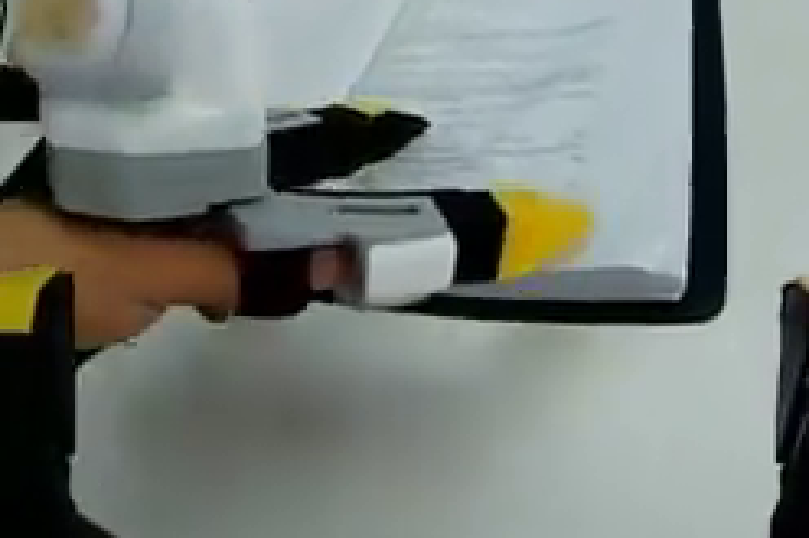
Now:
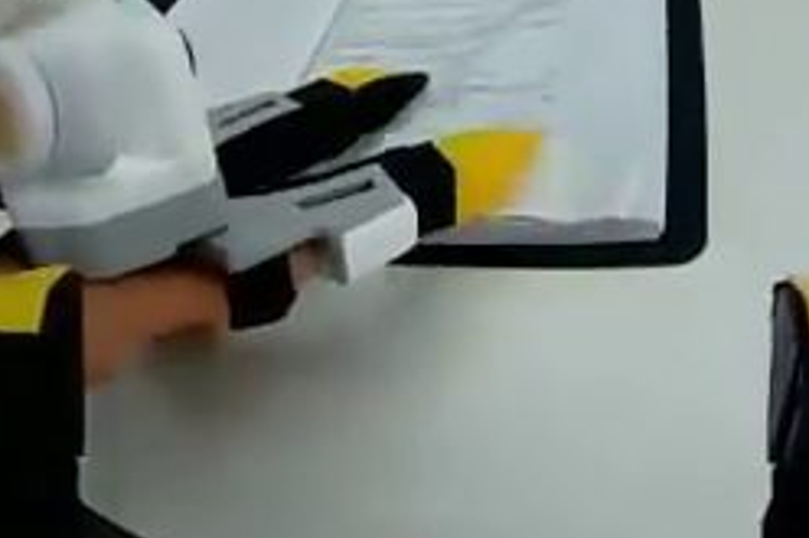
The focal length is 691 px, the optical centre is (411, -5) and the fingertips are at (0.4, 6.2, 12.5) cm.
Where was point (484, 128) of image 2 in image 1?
[517, 187]
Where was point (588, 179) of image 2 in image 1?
[617, 241]
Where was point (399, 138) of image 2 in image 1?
[437, 182]
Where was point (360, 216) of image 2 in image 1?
[393, 235]
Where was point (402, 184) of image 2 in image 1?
[447, 217]
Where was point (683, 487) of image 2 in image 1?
[698, 528]
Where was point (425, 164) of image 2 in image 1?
[472, 206]
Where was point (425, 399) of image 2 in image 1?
[457, 443]
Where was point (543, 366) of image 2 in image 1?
[572, 416]
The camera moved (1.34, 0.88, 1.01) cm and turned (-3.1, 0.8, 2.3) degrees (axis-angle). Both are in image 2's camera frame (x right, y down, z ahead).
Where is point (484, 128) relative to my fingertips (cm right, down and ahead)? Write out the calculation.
In image 1: (517, 187)
Lens distortion: small
Corrected for the turn = (517, 187) rotated by (3.1, -0.8, -2.3) degrees = (513, 143)
Disparity in x = 513 − 484 = 29 px
Pixels from centre = 513 − 411 = 102 px
Depth = (focal length × move right − pixels from centre × move ahead) / disparity = (691 × 1.34 − 102 × 1.01) / 29 = (925.94 − 103.02) / 29 = 822.92 / 29 = 28.4 cm
Right of the camera = (x − centre x) × depth / focal length = (484 − 411) × 28.4 / 691 = 3.0 cm
Down from the camera = (y − centre y) × depth / focal length = (128 − (-5)) × 28.4 / 691 = 5.5 cm
From the fingertips = (right, down, depth) − fingertips = (3.0, 5.5, 28.4) − (0.4, 6.2, 12.5) = (2.6, -0.7, 15.9) cm
If I closed now, would that point be between the fingertips? no
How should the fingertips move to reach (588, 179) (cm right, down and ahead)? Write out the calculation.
In image 1: (617, 241)
Lens distortion: too large to triangulate
Depth ≈ 23.6 cm
Right of the camera ≈ 6.3 cm
Down from the camera ≈ 6.6 cm
From the fingertips = (right, down, depth) − fingertips = (6.3, 6.6, 23.6) − (0.4, 6.2, 12.5) = (5.9, 0.4, 11.1) cm
If I closed now, would that point be between the fingertips? no
